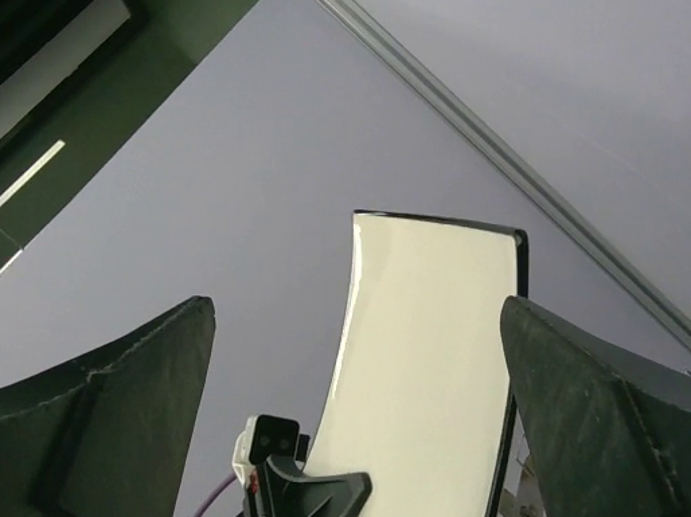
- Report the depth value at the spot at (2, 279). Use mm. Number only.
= 755
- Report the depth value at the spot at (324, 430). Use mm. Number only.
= 384
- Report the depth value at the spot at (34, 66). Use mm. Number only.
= 2235
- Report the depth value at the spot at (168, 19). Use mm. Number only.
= 2294
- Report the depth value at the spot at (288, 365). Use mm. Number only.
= 778
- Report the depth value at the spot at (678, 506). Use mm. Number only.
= 67
